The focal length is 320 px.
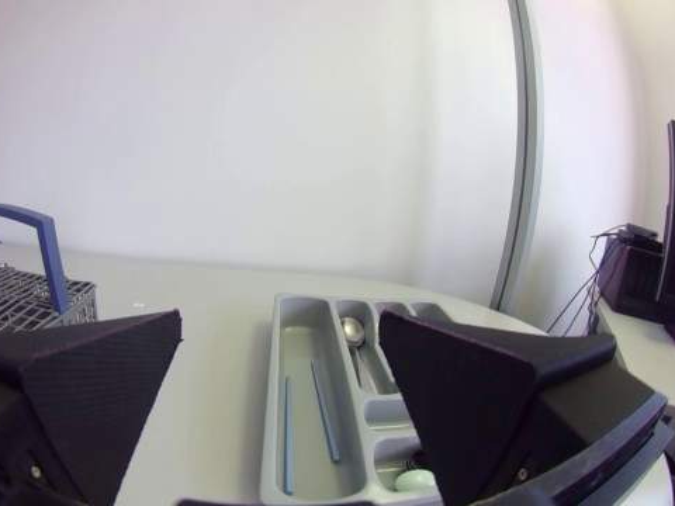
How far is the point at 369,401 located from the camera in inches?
11.57

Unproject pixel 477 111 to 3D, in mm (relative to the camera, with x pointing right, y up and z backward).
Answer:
(424, 398, -808)

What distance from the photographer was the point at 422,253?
0.884m

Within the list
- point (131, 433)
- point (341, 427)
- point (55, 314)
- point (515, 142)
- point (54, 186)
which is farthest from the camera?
point (515, 142)

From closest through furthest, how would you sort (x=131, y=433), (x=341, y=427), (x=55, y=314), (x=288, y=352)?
(x=131, y=433) < (x=55, y=314) < (x=341, y=427) < (x=288, y=352)

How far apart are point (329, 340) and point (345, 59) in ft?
2.198

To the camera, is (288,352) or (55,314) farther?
(288,352)

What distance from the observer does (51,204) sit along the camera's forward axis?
0.638m

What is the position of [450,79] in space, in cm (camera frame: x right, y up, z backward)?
(33.9, 47.7, -77.0)

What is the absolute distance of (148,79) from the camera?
0.621m

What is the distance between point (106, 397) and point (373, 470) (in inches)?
9.04

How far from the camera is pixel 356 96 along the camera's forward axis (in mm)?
740

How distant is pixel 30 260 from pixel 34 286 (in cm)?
56.1

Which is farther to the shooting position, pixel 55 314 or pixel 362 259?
pixel 362 259

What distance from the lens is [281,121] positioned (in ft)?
2.373

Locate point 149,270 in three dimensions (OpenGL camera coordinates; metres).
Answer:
(-0.436, -0.046, -0.657)

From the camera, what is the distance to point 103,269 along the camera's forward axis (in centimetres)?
61.0

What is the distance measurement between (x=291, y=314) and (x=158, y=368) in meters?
0.418

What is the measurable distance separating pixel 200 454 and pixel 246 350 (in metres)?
0.202

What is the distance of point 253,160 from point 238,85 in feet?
0.653

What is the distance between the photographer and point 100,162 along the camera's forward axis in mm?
649

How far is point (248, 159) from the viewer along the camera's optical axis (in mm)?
732

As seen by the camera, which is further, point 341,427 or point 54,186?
point 54,186
